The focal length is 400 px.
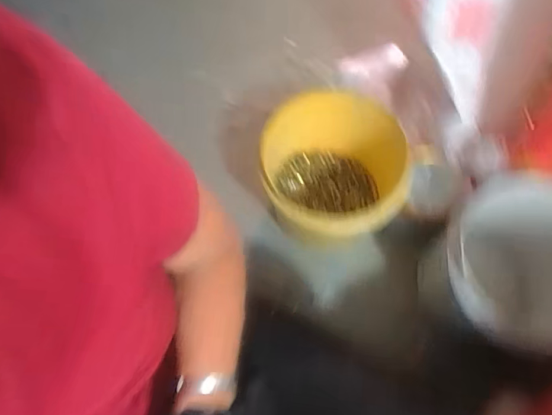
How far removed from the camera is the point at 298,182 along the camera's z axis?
0.926 m

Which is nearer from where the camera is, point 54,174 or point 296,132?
point 54,174

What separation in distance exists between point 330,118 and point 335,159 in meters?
0.142

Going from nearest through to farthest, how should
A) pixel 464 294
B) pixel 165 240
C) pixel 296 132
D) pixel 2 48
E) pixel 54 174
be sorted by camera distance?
1. pixel 2 48
2. pixel 54 174
3. pixel 165 240
4. pixel 464 294
5. pixel 296 132

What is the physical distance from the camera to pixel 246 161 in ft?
3.526

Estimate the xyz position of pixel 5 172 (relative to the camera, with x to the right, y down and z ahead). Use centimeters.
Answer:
(-12.7, -1.7, 18.7)

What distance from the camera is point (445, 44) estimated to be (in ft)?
2.384

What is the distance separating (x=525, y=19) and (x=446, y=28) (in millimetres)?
639

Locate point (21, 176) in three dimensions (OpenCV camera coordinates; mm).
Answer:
(-123, -15, 191)

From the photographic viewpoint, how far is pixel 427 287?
780 millimetres

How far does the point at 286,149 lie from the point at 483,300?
489 millimetres

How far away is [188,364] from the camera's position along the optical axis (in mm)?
335

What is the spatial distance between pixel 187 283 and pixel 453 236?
0.482 metres

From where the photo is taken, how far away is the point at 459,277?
2.079ft

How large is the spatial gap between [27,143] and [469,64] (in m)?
0.767

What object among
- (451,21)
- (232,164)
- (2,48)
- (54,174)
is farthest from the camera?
(232,164)

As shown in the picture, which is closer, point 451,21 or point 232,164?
point 451,21

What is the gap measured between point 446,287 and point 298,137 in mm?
425

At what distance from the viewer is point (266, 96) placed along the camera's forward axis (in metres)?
1.088

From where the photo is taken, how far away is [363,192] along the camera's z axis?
0.932 m

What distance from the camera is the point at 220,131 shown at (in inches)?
43.11

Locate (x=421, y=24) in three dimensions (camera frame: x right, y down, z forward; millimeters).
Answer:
(268, -337, 728)

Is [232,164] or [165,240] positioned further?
[232,164]
